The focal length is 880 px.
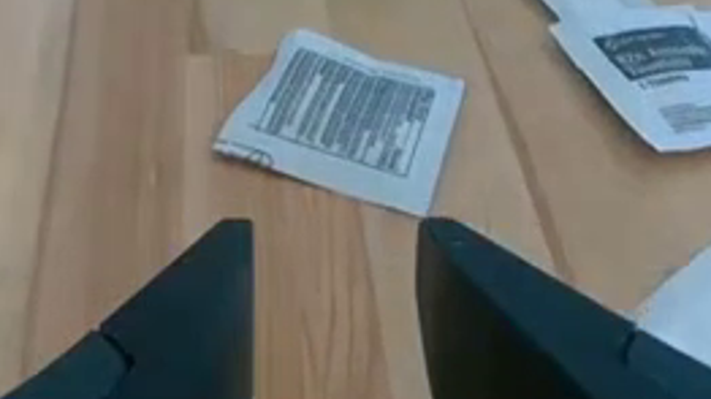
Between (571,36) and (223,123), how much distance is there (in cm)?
11.1

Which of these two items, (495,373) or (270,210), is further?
(270,210)

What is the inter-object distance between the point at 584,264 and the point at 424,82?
0.071 m

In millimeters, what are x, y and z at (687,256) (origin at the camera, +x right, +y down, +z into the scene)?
(80, 13, 225)

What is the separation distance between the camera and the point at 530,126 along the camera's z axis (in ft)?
0.820

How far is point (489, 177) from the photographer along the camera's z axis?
23.5 centimetres

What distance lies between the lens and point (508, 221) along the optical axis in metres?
0.227

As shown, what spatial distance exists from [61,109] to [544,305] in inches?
7.30

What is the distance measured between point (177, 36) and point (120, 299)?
0.312 feet

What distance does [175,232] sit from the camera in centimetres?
21.4

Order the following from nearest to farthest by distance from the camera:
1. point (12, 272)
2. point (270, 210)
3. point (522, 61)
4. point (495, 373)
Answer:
point (495, 373) → point (12, 272) → point (270, 210) → point (522, 61)

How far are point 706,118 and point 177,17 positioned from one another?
0.157 metres

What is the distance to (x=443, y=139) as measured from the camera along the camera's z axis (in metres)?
0.244

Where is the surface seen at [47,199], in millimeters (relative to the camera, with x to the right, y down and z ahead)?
(-78, 0, 216)

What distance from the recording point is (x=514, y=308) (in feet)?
0.271

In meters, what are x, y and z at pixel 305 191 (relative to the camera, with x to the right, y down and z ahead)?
(-0.013, -0.002, 0.226)

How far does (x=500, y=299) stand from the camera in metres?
0.085

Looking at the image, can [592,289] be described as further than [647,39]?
No

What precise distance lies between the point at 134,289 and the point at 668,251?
0.424 ft

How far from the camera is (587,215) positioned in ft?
0.755

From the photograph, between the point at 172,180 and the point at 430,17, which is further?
the point at 430,17

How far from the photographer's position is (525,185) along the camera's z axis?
23.5cm

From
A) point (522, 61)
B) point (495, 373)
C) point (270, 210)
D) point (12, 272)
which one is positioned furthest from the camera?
point (522, 61)
